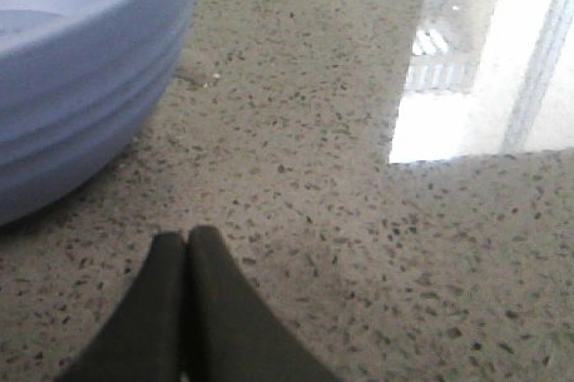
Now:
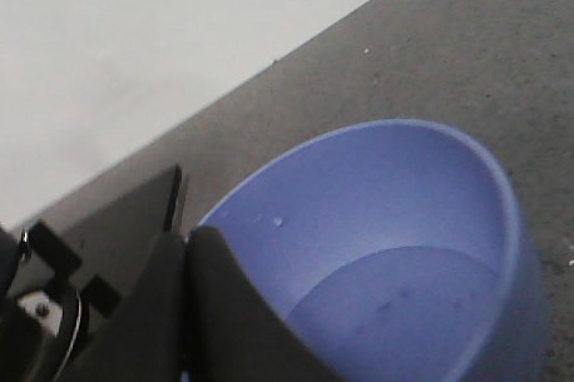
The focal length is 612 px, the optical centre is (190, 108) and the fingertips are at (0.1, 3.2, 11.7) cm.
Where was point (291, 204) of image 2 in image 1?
out of view
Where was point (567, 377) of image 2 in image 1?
[151, 171]
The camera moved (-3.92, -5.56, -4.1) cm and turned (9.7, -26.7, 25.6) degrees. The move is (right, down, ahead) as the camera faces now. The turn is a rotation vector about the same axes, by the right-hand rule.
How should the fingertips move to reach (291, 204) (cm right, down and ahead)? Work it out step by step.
In image 1: out of view, so can't triangulate
Depth by eye ≈ 28.4 cm
Right of the camera = (x − centre x) × depth / focal length = (291 − 190) × 28.4 / 612 = 4.7 cm
Down from the camera = (y − centre y) × depth / focal length = (204 − 108) × 28.4 / 612 = 4.5 cm
From the fingertips = (right, down, depth) − fingertips = (4.7, 4.5, 28.4) − (0.1, 3.2, 11.7) = (4.6, 1.3, 16.7) cm
If I closed now, would that point be between the fingertips? no
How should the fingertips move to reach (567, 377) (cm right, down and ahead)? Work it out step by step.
In image 1: (151, 171)
Lens distortion: small
With the camera's turn undone = (151, 171) rotated by (-9.7, 26.7, -25.6) degrees = (507, 231)
Parallax in y = 231 − 377 = -146 px
Pixels from centre = 231 − 108 = 123 px
Depth = (focal length × move down − pixels from centre × move ahead) / parallax = (612 × (-5.56) − 123 × (-4.1)) / (-146) = (-3402.72 − (-504.3)) / (-146) = -2898.42 / (-146) = 19.9 cm
Right of the camera ≈ 12.1 cm
Down from the camera ≈ 8.7 cm
From the fingertips = (right, down, depth) − fingertips = (12.1, 8.7, 19.9) − (0.1, 3.2, 11.7) = (12.0, 5.5, 8.2) cm
If I closed now, would that point be between the fingertips? no
